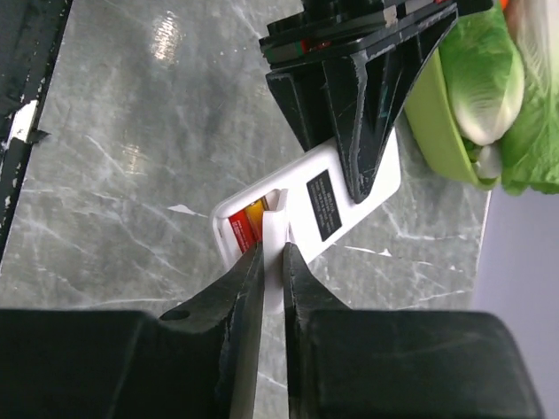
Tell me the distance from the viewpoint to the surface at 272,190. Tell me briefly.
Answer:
Estimated at 16.4 centimeters.
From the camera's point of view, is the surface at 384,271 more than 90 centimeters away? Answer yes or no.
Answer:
No.
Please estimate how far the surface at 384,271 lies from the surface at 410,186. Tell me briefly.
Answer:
It's about 13.2 centimeters.
